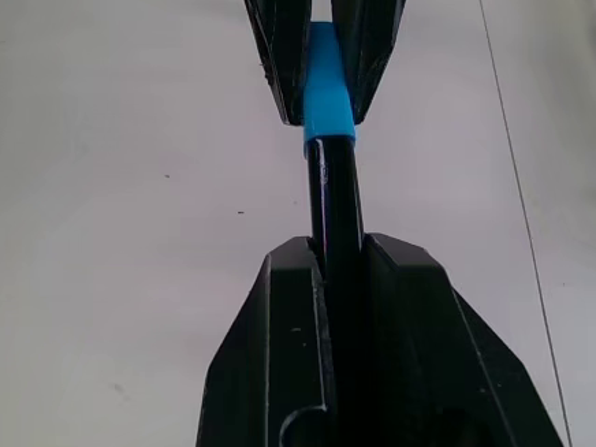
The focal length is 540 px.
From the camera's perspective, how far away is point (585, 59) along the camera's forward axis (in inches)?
13.49

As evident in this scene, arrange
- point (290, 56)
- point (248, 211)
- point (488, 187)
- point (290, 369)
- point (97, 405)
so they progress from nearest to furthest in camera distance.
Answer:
point (290, 369) < point (290, 56) < point (97, 405) < point (248, 211) < point (488, 187)

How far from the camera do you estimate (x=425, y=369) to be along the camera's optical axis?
0.206 feet

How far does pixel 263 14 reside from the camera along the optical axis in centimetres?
9.8

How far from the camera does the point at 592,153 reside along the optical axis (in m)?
0.310

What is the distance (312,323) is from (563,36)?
0.347m

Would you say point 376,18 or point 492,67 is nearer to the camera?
point 376,18

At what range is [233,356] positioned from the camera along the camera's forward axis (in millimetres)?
68

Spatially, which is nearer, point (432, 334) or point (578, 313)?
point (432, 334)

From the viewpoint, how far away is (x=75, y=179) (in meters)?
0.198

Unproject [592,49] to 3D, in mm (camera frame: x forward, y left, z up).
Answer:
(348, -185, 109)

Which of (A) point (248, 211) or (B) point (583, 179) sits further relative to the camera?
(B) point (583, 179)

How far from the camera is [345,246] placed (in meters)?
0.091

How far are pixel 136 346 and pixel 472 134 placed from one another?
0.199m

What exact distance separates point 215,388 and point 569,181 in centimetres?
28.1

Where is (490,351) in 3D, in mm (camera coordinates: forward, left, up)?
(66, -23, -15)

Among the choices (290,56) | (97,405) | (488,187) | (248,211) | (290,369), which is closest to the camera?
(290,369)

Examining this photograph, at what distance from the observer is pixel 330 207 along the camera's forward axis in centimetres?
9.5

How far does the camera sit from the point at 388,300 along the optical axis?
0.076 m

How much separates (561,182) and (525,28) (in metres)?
0.107

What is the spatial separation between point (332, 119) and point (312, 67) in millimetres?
15

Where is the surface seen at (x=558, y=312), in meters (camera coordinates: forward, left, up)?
(0.257, -0.120, -0.041)

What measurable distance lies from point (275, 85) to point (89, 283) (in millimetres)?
114
